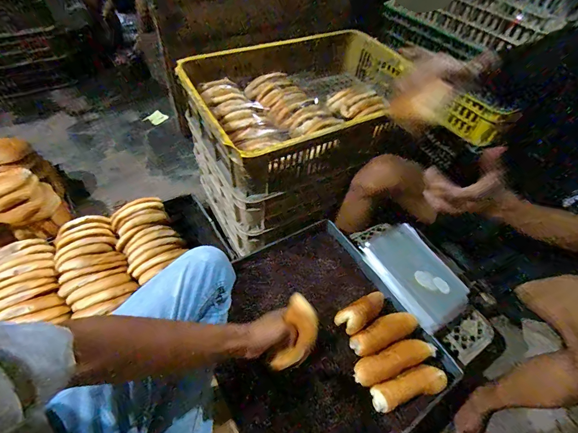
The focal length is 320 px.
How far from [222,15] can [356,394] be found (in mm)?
1308

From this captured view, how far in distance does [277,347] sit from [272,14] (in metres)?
1.234

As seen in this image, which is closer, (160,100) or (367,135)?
(367,135)

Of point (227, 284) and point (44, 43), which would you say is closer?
point (227, 284)

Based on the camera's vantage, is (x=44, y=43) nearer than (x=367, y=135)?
No

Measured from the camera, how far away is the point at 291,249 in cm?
78.1

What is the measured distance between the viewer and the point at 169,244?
0.940 meters

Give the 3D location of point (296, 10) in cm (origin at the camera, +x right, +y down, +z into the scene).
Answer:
(2.6, -75.0, 115.7)

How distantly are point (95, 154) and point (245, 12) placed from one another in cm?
84.1

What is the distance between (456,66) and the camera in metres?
1.055

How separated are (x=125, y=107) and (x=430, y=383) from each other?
5.058ft

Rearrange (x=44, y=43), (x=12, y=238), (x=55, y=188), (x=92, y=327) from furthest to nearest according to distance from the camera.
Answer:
(x=44, y=43) > (x=55, y=188) > (x=12, y=238) > (x=92, y=327)

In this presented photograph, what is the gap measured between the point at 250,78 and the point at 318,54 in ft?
0.751

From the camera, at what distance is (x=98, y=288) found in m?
0.853

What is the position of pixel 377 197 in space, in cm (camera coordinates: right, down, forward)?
(23.0, -4.9, 83.1)

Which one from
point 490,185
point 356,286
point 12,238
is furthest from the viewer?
point 12,238

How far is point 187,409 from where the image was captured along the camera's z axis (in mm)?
503

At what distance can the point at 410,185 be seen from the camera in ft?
2.617

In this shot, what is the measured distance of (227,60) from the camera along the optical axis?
0.870 metres

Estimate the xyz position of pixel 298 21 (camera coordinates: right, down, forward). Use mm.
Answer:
(36, -749, 1218)

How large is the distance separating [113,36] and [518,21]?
139.3 centimetres

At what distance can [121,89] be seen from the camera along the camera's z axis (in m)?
1.410

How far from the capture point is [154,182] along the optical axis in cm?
125.0
